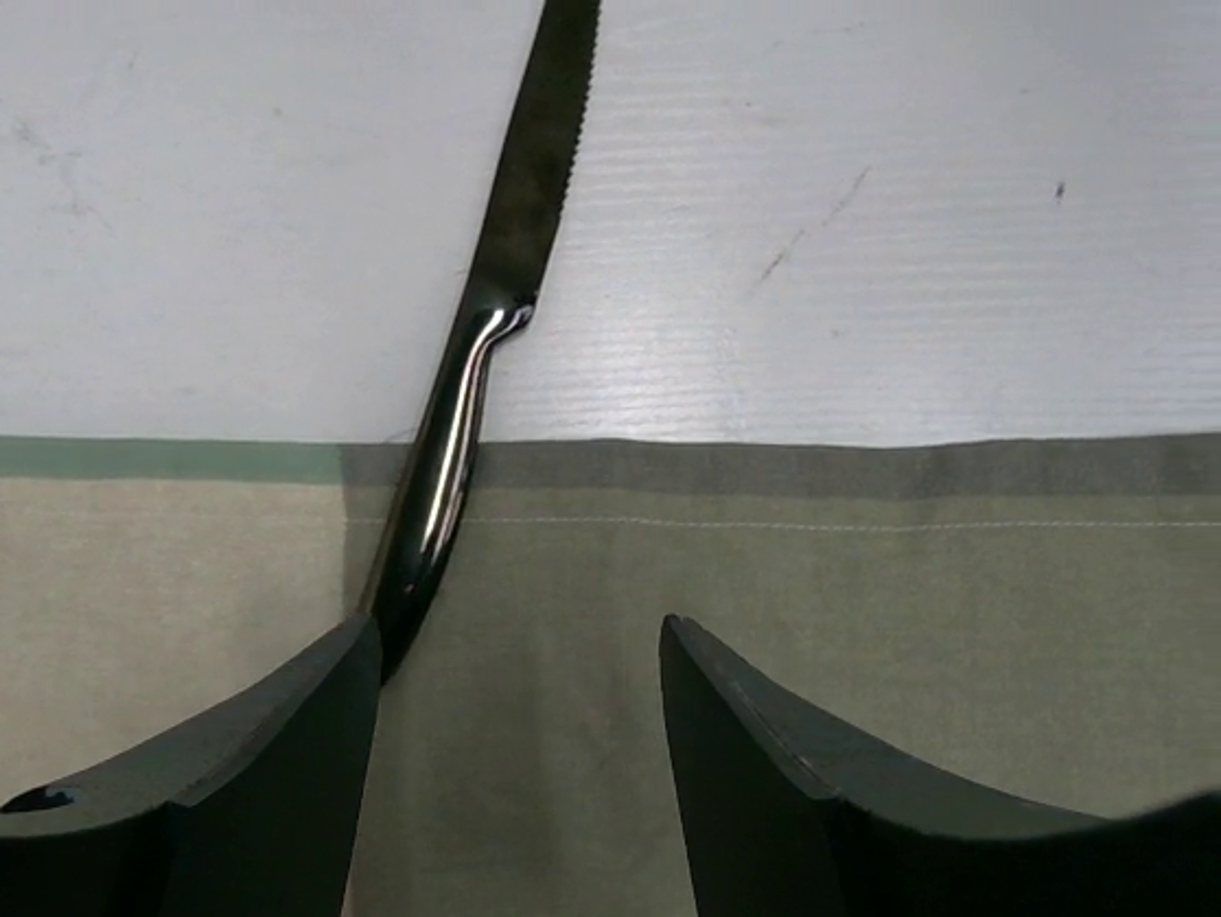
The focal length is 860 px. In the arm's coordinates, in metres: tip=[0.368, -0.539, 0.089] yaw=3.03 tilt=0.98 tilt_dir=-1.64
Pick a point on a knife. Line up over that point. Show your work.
Knife: pixel (528, 187)
Going straight down, the gripper lands at: (538, 632)
Gap right in the image ≈ -0.003 m
Gap up in the image ≈ 0.113 m
Image right, in the arm's axes = (cos(yaw), sin(yaw)) = (cos(3.03), sin(3.03)) = (-0.994, 0.111)
Image up, in the arm's axes = (-sin(yaw), cos(yaw)) = (-0.111, -0.994)
Move = gap right * image right + gap up * image up = -0.003 * (-0.994, 0.111) + 0.113 * (-0.111, -0.994) = (-0.010, -0.113) m
Target = tip + move = (0.368, -0.539) + (-0.010, -0.113) = (0.358, -0.652) m
Length of the move = sqrt((-0.010)^2 + (-0.113)^2) = 0.113 m
Lined up to begin with (within 0.02 m)? 0.113 >= 0.02, so no
